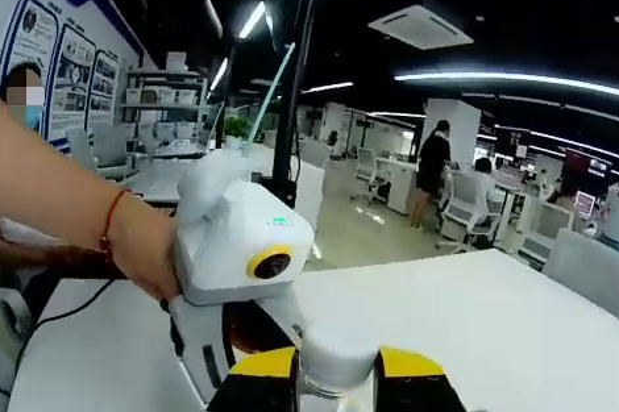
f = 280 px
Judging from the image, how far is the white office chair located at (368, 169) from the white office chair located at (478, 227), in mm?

About 2438 mm.

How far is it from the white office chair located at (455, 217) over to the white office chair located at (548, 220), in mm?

Straight line: 1066 mm.

